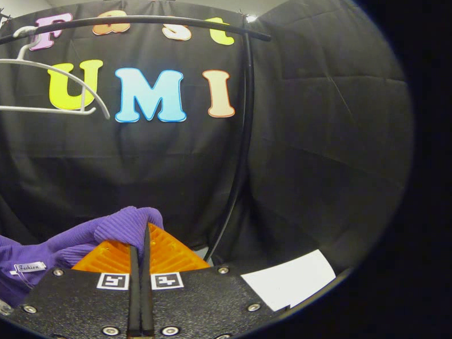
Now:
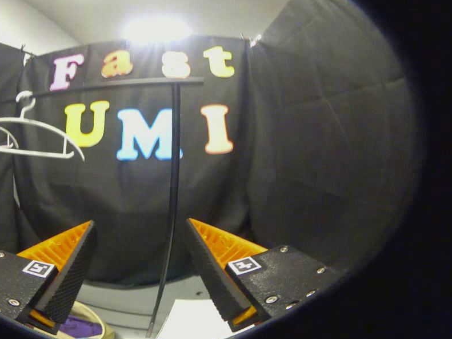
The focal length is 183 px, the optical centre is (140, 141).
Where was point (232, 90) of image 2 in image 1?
[232, 58]
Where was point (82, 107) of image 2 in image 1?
[69, 66]
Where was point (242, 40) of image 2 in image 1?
[240, 15]
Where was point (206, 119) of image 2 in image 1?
[208, 83]
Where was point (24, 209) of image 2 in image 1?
[1, 190]
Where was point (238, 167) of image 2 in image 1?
[236, 132]
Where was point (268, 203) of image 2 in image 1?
[271, 169]
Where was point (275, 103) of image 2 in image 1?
[276, 75]
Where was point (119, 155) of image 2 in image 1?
[118, 117]
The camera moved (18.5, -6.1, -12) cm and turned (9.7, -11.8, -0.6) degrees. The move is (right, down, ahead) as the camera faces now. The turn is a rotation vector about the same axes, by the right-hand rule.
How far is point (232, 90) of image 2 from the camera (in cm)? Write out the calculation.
Match in image 1: (232, 58)
Lens distortion: too large to triangulate
Depth by eye ≈ 95.9 cm
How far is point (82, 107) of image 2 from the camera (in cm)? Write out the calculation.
Match in image 1: (69, 66)
Lens distortion: too large to triangulate
Depth by eye ≈ 113.3 cm
